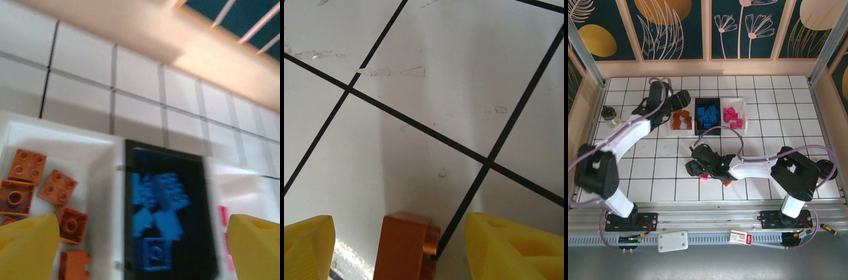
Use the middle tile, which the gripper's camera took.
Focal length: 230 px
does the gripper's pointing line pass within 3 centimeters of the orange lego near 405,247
Yes
